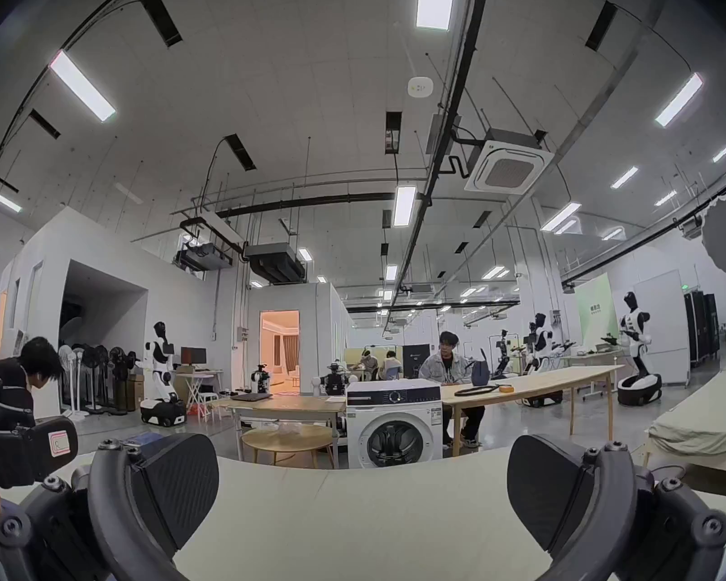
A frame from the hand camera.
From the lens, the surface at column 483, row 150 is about 262.7 centimeters away.
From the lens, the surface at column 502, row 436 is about 247.2 centimeters away.
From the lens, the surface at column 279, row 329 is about 671.1 centimeters away.
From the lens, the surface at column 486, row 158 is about 273.8 centimeters away.
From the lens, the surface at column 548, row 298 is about 564.9 centimeters away.
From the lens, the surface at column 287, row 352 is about 655.2 centimeters away.
